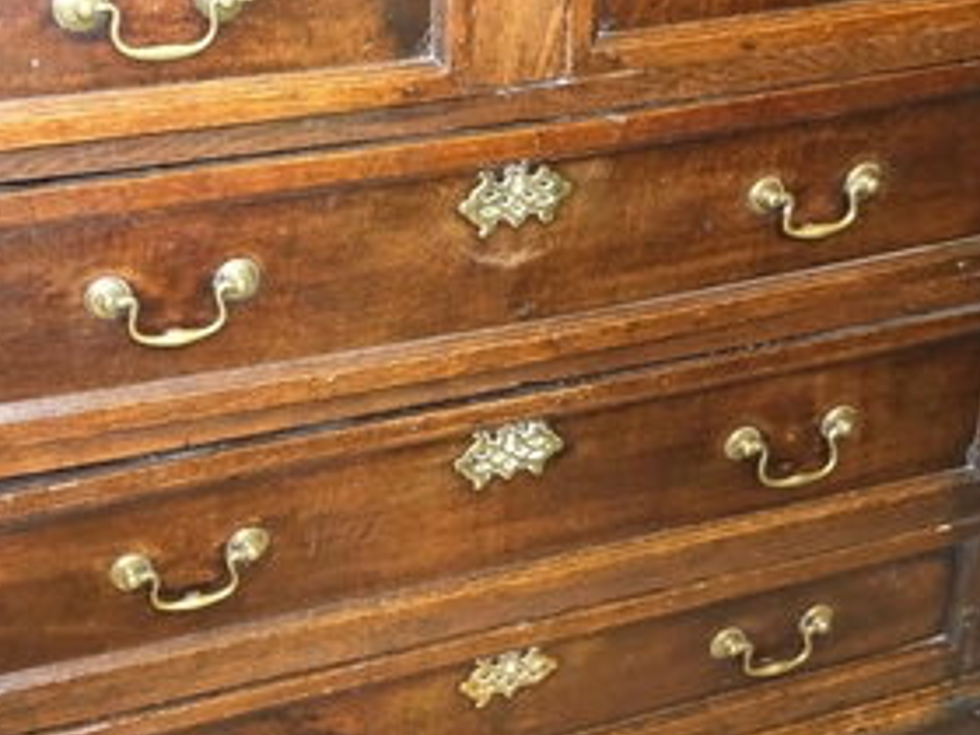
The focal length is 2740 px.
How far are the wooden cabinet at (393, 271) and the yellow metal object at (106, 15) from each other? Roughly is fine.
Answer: 0.3 meters
